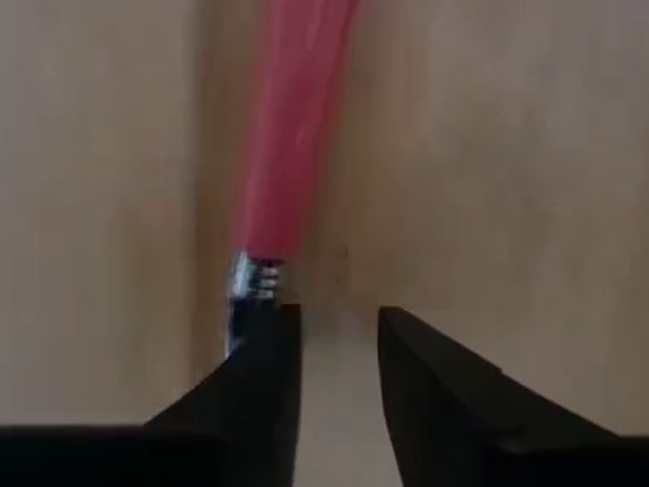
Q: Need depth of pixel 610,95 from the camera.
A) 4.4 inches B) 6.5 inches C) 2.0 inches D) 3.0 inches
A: A
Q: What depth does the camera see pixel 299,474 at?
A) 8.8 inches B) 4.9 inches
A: B
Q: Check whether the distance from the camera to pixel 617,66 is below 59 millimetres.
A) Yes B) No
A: B
